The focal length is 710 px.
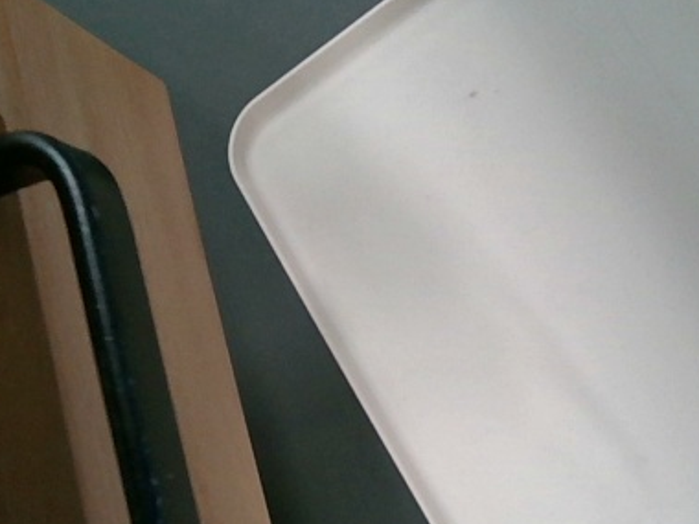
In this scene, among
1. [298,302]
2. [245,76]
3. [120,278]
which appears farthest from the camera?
[245,76]

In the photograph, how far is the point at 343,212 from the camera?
0.405m

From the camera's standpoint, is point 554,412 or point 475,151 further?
point 475,151

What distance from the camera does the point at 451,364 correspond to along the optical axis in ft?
1.228

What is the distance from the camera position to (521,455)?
35.7 cm

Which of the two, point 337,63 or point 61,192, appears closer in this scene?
point 61,192

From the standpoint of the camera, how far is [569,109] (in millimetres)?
372

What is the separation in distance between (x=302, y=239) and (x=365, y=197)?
0.044 metres

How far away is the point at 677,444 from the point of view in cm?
33.3

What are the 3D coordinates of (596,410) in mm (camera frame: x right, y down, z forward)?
(126, 76, 347)

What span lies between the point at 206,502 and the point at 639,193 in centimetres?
26.4

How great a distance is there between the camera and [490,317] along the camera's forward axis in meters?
0.371

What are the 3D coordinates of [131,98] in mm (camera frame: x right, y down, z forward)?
(-74, -55, 252)

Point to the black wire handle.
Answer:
(113, 370)

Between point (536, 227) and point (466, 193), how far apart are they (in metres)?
0.042

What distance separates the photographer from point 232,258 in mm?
425

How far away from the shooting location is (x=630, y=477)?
33.8 centimetres

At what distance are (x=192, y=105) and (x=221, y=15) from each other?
2.26 inches
